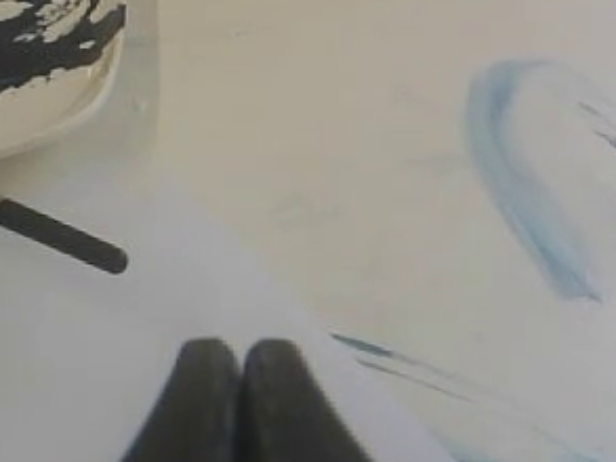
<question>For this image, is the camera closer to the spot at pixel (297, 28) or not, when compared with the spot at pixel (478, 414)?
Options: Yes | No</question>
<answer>No</answer>
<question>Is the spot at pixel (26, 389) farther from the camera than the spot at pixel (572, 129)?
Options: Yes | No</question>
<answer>No</answer>
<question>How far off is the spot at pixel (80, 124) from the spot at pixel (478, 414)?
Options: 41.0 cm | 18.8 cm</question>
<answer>18.8 cm</answer>
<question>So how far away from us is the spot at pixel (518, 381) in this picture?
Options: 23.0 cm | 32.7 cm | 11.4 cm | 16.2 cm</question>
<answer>32.7 cm</answer>
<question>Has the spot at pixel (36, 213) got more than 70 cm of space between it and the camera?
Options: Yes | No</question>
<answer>No</answer>
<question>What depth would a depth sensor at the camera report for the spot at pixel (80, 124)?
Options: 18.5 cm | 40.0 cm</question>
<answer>40.0 cm</answer>
